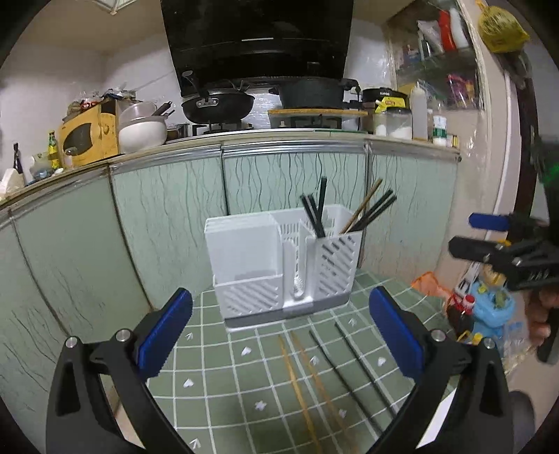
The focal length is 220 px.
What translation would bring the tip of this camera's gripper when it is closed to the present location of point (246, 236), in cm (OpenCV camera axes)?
(-4.7, -2.7, 17.2)

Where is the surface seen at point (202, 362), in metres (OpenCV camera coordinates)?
(-0.122, 0.208, 0.279)

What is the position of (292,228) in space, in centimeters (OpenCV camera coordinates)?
(2.4, -0.5, 37.9)

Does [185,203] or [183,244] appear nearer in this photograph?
[185,203]

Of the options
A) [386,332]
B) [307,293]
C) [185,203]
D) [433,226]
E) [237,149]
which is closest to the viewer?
[386,332]

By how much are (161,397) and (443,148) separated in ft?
3.377

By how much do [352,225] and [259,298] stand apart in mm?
192

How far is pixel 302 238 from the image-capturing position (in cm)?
37.2

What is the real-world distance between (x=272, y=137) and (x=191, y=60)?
0.753 m

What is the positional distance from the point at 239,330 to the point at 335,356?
16.9 centimetres

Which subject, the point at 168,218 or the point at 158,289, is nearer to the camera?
the point at 168,218

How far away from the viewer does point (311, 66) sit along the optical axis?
2.224ft

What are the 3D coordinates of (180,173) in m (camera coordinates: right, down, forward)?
(-0.311, -0.183, 0.610)

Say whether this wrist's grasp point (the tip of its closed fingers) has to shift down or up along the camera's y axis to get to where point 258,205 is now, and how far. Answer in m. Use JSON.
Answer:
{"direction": "up", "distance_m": 0.115}

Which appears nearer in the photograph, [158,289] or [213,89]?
[213,89]

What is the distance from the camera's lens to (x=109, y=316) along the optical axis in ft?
1.786

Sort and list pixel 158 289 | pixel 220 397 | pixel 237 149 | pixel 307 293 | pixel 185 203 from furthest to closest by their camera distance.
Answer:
pixel 158 289, pixel 185 203, pixel 237 149, pixel 307 293, pixel 220 397

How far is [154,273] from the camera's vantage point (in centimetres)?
76.1

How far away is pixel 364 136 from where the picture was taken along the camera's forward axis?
0.585 metres

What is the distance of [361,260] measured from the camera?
2.441 feet

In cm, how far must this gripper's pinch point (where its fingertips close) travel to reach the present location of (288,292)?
22.3

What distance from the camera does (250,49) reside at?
764mm

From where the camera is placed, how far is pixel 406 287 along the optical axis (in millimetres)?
423

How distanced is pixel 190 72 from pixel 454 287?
4.046 feet

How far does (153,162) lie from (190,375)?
2.036 feet

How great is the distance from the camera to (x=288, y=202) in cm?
66.5

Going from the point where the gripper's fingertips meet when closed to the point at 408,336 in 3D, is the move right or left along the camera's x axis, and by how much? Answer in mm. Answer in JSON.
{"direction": "right", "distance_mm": 51}
